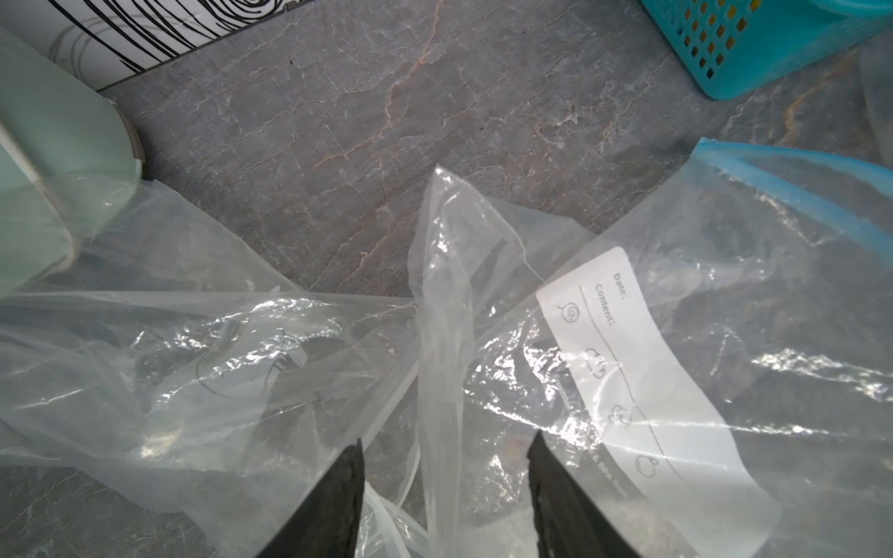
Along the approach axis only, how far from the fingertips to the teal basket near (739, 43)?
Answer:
18.6 cm
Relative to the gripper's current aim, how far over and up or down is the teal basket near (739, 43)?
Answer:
Right by 19.4 cm, up by 12.7 cm
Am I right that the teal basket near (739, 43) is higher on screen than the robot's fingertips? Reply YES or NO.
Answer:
YES
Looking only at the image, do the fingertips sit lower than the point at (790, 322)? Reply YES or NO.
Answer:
YES
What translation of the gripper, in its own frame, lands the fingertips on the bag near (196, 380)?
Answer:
Left by 14.8 cm, down by 4.6 cm, forward by 8.0 cm
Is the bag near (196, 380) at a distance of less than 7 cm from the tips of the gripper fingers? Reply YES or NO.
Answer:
NO
